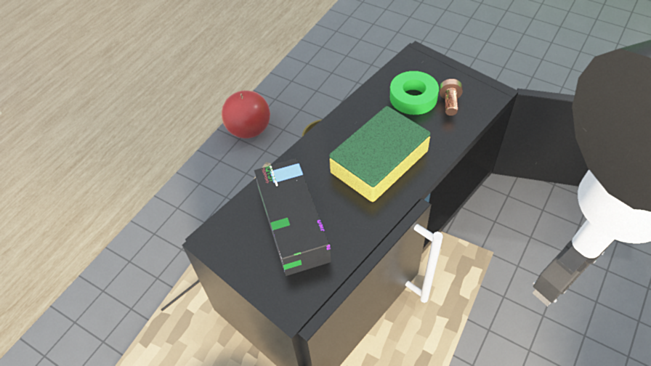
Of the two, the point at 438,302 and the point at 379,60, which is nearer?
the point at 438,302

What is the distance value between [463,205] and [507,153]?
105 millimetres

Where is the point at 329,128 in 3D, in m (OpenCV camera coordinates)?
(0.005, -0.074, 0.750)

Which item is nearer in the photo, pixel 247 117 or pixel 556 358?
pixel 556 358

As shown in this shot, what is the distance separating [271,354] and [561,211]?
497mm

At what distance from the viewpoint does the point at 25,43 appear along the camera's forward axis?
2.545 metres

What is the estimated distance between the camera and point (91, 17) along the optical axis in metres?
2.640

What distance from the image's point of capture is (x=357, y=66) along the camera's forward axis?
3.583ft

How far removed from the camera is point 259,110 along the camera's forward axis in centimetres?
94.3

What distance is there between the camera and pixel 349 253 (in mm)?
634

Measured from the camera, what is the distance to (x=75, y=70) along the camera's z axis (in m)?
2.415

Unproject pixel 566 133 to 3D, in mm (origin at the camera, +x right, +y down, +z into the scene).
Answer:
(349, -71, 808)

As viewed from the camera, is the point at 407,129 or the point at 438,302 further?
the point at 438,302

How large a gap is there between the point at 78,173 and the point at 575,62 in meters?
1.728

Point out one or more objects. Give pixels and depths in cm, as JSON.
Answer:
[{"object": "bolt", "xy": [450, 94], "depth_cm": 74.7}, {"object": "sponge", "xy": [379, 152], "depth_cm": 67.5}, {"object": "box", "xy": [293, 217], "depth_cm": 61.9}]

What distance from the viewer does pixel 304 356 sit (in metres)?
0.634

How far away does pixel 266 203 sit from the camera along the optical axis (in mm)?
632

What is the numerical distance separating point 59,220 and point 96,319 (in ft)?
4.256
